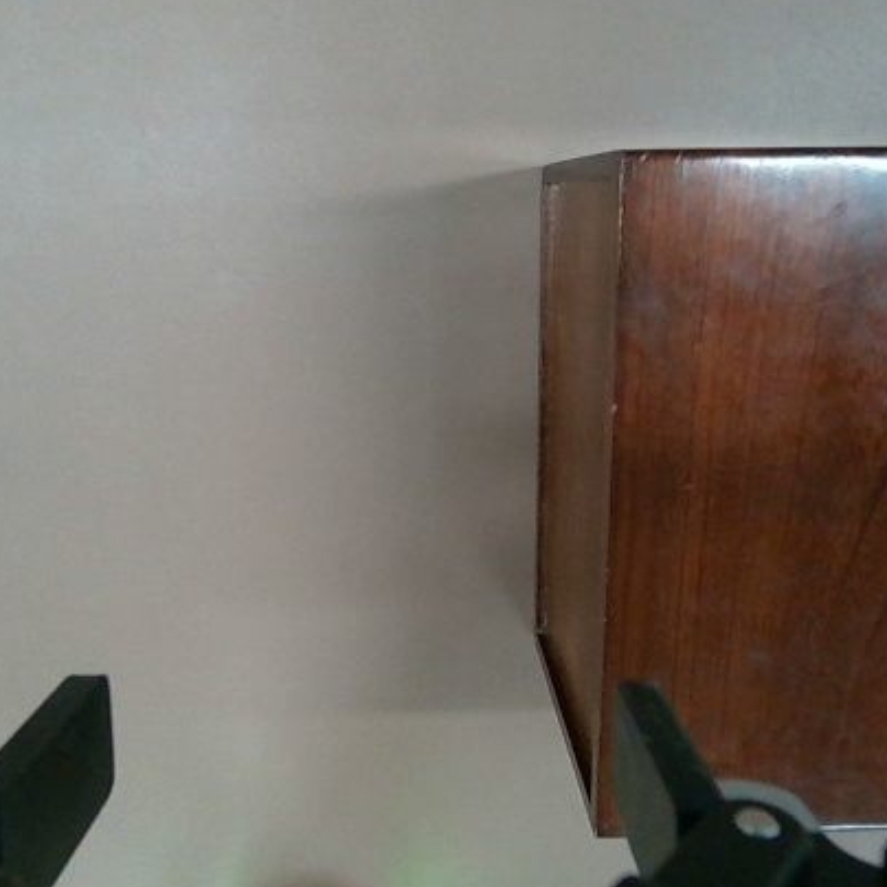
1. Along the approach direction, how far must the gripper still advance to reach the box at (848, 481)? (in metres)
0.236 meters.
2. to reach the box at (848, 481) do the jaws go right? (yes/no)
Yes.
3. Robot, how far up or down in your own frame do you need to shift to line up with the box at (848, 481)? (in metres)
Up: 0.004 meters.
